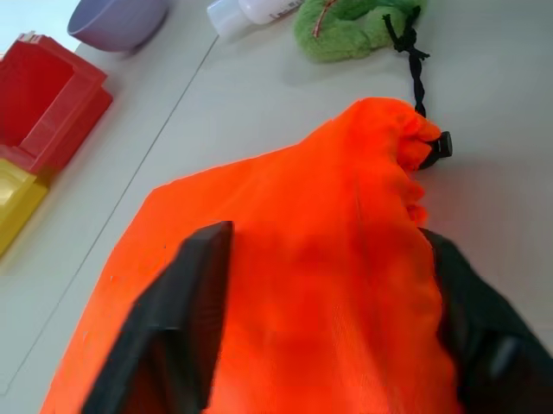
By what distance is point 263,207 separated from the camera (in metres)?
0.110

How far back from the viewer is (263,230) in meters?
0.103

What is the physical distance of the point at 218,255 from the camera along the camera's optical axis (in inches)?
3.45

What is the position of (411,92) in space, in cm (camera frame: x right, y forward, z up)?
(6.8, 17.0, 5.8)

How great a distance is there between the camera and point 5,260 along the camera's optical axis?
370mm

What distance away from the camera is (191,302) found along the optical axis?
0.066 m

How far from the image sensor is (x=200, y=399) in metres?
0.069

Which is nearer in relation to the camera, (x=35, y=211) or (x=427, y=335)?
(x=427, y=335)

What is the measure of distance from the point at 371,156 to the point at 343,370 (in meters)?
0.060

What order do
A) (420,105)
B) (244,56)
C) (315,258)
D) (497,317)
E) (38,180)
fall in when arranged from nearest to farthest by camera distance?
(497,317) < (315,258) < (420,105) < (244,56) < (38,180)

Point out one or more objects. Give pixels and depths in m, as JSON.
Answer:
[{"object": "fabric", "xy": [311, 242], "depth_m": 0.091}]

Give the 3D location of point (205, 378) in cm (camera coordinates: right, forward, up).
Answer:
(-1.5, 6.9, -3.5)

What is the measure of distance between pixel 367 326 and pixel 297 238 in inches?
1.19

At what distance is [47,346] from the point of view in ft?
0.840

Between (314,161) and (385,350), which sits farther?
(314,161)

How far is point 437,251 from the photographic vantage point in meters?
0.083

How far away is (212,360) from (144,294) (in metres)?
0.020

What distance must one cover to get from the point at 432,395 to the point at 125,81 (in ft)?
1.448
